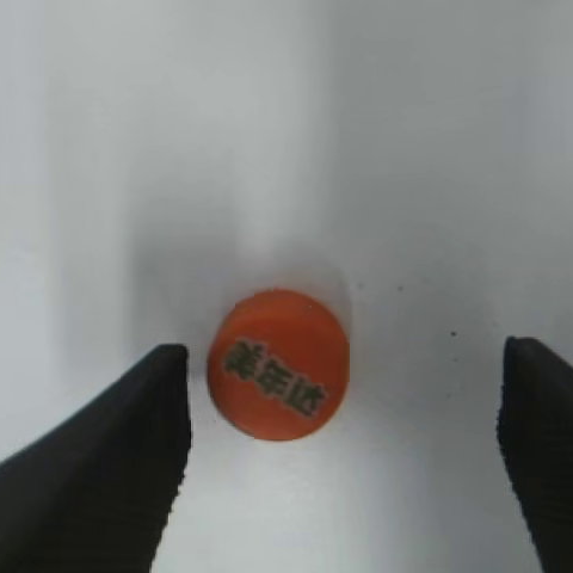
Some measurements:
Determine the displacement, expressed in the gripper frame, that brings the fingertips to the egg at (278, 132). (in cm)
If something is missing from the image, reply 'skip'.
skip
How far do you have to raise or lower the gripper, in its own frame, to point straight at the orange cap at (279, 364), in cm? If something is missing from the image, reply 'skip'.
1.4 cm up.
